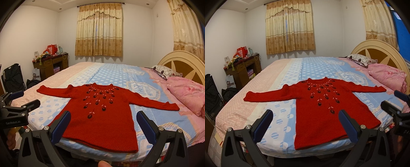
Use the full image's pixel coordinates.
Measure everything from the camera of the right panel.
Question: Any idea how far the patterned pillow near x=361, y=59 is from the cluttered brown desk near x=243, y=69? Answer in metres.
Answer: 2.452 metres

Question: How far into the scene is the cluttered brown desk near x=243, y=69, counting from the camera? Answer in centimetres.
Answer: 141.4 centimetres

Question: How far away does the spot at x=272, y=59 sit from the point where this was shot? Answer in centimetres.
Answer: 226.3 centimetres

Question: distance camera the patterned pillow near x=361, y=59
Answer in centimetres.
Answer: 99.9 centimetres

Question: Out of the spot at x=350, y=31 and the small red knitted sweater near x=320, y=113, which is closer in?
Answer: The small red knitted sweater near x=320, y=113

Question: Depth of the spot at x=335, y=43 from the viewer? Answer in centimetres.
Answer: 201.5 centimetres

